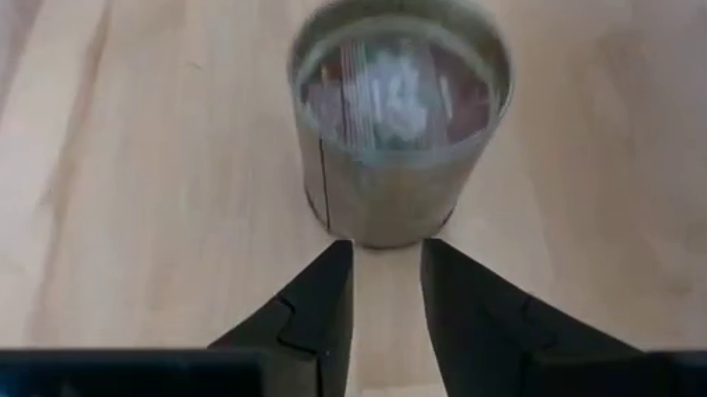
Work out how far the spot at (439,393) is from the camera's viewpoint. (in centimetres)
roughly 18.7 cm
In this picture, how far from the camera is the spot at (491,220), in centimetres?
roughly 21.9 cm
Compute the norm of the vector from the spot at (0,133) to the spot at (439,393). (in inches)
roughly 10.2 in
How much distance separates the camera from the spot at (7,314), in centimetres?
roughly 19.8 cm
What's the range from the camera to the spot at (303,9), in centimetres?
roughly 27.9 cm
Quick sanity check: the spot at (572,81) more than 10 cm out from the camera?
yes
